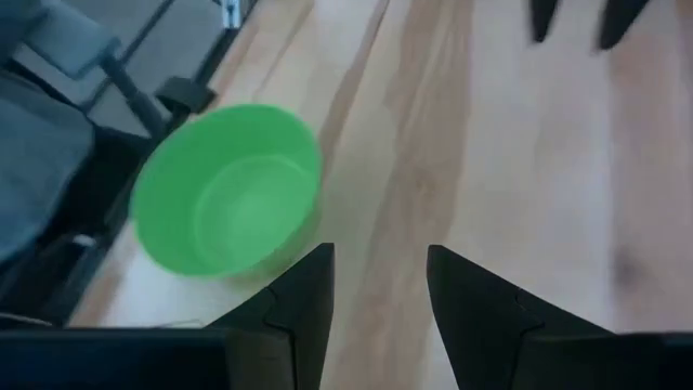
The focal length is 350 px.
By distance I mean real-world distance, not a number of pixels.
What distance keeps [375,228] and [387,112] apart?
0.094 metres

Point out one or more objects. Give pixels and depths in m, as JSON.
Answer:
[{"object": "green bowl", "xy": [227, 191], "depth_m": 0.256}]

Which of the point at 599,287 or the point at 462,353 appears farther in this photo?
the point at 599,287

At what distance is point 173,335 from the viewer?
35mm

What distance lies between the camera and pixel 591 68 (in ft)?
0.819

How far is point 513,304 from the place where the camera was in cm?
6.8

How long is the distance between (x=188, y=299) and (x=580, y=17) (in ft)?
1.166

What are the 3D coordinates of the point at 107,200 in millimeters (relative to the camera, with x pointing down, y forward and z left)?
(2, 275, 194)

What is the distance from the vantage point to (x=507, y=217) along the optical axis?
0.694 ft

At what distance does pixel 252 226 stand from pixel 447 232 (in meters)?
0.129

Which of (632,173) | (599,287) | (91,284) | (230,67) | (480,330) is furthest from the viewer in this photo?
(230,67)

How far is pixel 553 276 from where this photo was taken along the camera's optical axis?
7.54 inches

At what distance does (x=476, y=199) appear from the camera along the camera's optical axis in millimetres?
220

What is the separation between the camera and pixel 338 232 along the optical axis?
22.7cm

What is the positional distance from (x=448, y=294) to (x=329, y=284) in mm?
30

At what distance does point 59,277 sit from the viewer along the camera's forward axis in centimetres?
23.7

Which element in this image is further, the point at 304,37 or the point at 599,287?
the point at 304,37

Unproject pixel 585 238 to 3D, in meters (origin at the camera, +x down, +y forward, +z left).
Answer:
(0.023, 0.198, -0.132)
